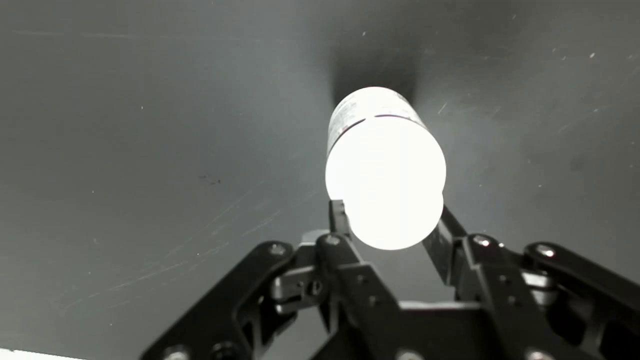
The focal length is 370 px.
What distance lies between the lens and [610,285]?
10.2cm

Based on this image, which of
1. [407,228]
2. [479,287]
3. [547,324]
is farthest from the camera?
[407,228]

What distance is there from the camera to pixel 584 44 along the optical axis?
21.9 cm

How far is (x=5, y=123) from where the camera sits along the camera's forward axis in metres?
0.32

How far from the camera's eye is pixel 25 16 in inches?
10.68

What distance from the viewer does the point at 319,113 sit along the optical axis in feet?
0.88

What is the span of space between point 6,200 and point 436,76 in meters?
0.42

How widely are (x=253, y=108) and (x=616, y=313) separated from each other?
23.7 centimetres

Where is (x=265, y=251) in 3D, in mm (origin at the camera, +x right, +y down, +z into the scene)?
(-18, 22, 116)

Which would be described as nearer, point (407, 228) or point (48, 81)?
point (407, 228)

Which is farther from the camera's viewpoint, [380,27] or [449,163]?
[449,163]

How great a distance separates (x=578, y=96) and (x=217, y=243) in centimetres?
30.5

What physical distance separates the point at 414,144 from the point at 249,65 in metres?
0.16

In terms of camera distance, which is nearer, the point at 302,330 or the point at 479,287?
the point at 479,287

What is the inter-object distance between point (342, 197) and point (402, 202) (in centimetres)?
2.5

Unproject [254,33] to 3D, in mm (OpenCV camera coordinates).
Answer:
(-46, -101, 249)

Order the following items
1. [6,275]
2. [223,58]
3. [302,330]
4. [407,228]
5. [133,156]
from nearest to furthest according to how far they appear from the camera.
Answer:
[407,228], [223,58], [133,156], [302,330], [6,275]

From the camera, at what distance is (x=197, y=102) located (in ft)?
0.92

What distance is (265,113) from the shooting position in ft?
0.90

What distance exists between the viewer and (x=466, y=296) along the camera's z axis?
12.1 cm

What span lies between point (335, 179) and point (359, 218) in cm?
1.9

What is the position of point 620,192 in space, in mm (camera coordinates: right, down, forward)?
(209, 8, 257)

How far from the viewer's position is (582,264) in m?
0.11
